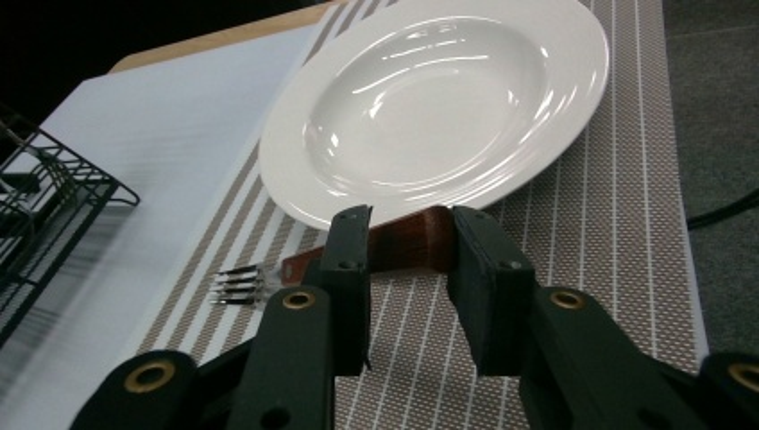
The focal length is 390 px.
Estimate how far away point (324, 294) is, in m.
0.073
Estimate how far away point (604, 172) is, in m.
0.197
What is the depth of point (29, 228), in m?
0.361
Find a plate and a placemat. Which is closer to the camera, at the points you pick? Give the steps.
Plate: pixel (430, 108), depth ≈ 26.2 cm
Placemat: pixel (611, 235), depth ≈ 17.8 cm
Compare the depths: 17.8 < 26.2
Answer: placemat
